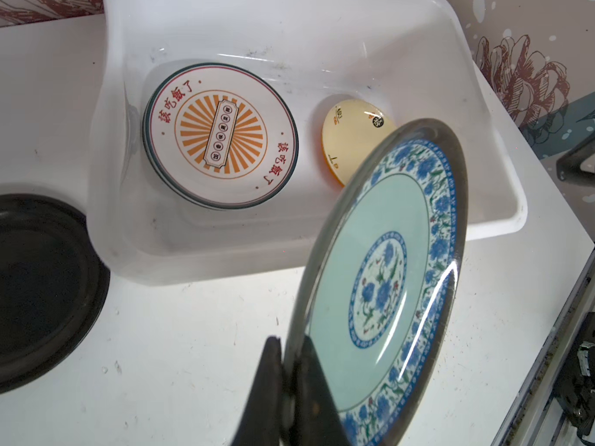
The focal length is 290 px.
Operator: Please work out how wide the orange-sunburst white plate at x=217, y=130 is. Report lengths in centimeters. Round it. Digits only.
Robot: 18
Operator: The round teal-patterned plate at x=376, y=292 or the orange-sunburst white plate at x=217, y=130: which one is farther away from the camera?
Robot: orange-sunburst white plate
